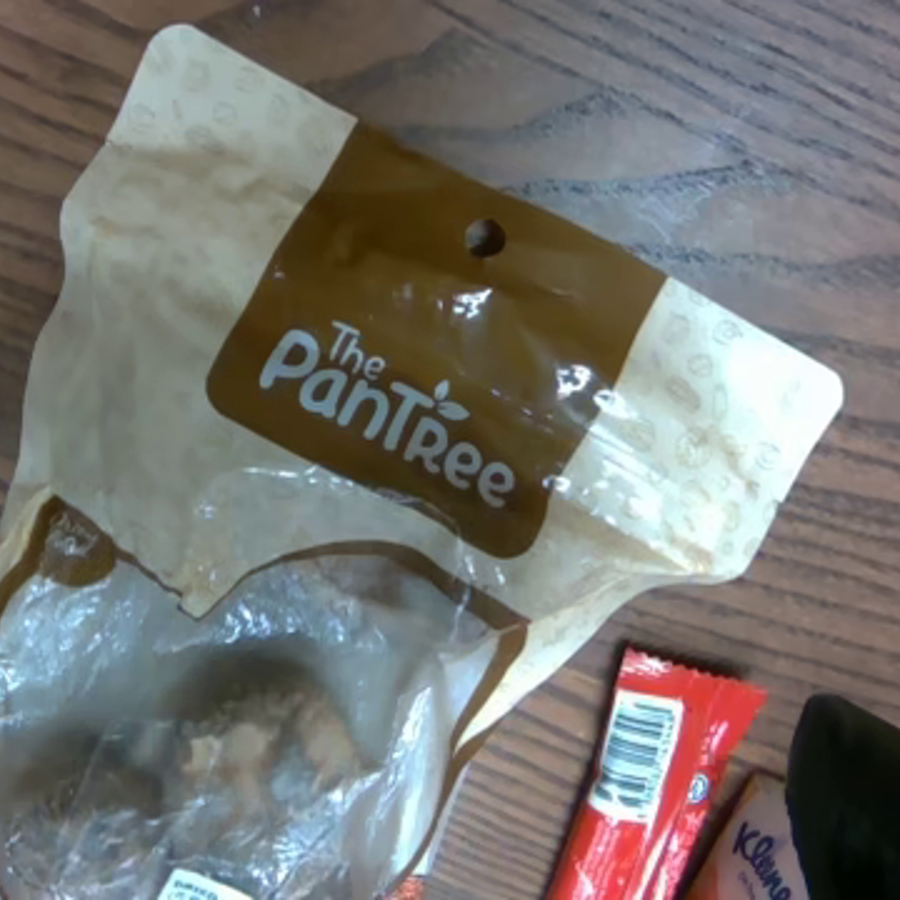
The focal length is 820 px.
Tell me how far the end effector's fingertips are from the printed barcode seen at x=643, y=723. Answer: It's 4.7 inches.
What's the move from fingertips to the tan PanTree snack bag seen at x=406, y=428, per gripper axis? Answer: Travel 0.4 inches right, 0.3 inches up and 2.8 inches forward.
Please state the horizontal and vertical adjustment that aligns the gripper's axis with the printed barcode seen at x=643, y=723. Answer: Aligning the claw with the printed barcode seen at x=643, y=723 in the gripper frame takes 2.7 inches right and 2.7 inches down.
